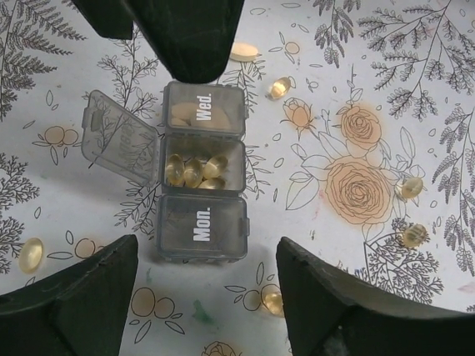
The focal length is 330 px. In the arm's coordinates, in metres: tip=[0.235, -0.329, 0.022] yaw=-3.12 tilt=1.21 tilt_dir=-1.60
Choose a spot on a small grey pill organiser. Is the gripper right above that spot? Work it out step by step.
Small grey pill organiser: at (202, 223)
Where the gripper would land: (205, 245)
Error right in the image: about -0.003 m
Error up in the image: about 0.006 m
Image right, in the arm's axes = (cos(yaw), sin(yaw)) = (cos(-3.12), sin(-3.12)) = (-1.000, -0.022)
Image up, in the arm's axes = (-sin(yaw), cos(yaw)) = (0.022, -1.000)
Move = error right * image right + error up * image up = -0.003 * (-1.000, -0.022) + 0.006 * (0.022, -1.000) = (0.003, -0.006) m
Goal = tip + move = (0.235, -0.329) + (0.003, -0.006) = (0.238, -0.335) m
Length of the move = sqrt(0.003^2 + (-0.006)^2) = 0.007 m
Lined up (within 0.02 m)? 0.007 < 0.02, so yes
